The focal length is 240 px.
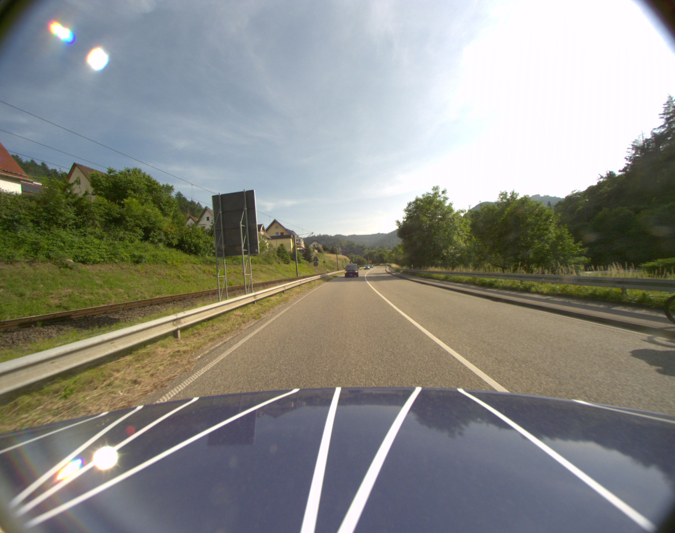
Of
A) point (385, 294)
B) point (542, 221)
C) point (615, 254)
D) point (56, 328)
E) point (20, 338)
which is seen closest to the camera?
point (20, 338)

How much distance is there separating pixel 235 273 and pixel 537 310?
29.9 meters

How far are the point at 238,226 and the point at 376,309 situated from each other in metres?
6.70

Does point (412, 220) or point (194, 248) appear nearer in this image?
point (194, 248)

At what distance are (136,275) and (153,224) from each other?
6.61 m

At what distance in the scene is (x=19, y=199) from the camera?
15057 millimetres

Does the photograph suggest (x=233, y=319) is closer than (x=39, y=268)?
Yes

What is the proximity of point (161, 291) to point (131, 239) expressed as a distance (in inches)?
301

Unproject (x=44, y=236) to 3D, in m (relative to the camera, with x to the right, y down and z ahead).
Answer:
(-19.29, -2.11, 15.52)

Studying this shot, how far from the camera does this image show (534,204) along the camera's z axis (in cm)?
3253

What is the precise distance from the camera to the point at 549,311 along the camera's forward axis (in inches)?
298

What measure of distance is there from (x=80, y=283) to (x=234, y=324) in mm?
15112

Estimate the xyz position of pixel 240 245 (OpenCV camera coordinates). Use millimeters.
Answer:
(-4036, -977, 9734)

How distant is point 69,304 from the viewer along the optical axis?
1271 centimetres

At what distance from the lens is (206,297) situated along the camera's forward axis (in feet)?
48.5

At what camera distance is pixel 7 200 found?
14.3m

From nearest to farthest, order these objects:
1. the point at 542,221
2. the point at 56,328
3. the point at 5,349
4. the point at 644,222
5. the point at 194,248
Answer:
the point at 5,349 < the point at 56,328 < the point at 194,248 < the point at 542,221 < the point at 644,222

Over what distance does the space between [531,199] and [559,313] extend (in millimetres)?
34201

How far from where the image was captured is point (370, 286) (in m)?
19.2

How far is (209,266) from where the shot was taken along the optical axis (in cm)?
2821

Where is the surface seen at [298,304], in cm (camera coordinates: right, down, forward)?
(-187, 164, 1095)

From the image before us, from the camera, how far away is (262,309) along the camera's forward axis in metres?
8.54

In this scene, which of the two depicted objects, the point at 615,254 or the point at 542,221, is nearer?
the point at 542,221
